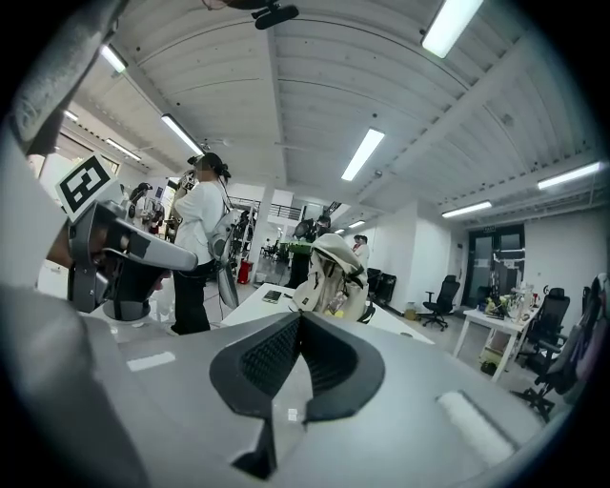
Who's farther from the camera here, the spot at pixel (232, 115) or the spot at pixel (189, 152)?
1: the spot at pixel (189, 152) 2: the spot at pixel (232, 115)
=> 1
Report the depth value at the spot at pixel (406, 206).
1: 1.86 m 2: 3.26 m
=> 2
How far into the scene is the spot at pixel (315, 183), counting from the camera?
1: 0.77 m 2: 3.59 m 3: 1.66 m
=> 2
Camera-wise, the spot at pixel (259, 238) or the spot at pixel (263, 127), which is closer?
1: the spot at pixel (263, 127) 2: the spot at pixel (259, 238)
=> 1
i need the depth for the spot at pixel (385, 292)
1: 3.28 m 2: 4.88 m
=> 1
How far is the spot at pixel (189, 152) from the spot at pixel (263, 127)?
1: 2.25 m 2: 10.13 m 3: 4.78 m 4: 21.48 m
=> 1
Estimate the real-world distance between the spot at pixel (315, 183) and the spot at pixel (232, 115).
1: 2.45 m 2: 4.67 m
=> 1
